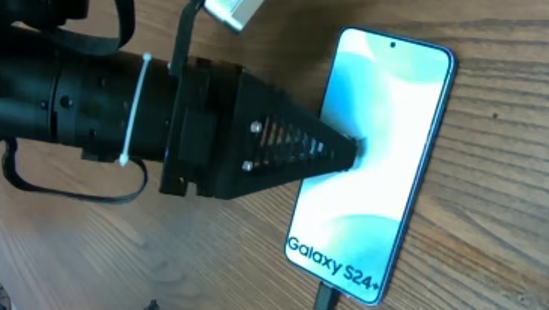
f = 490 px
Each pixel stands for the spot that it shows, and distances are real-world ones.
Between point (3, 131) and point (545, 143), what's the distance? 10.4 inches
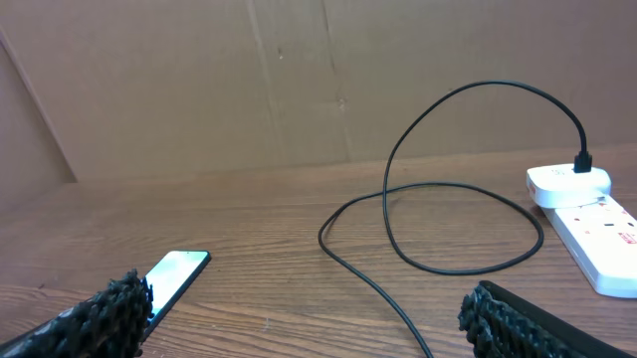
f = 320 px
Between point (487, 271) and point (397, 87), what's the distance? 14.0 inches
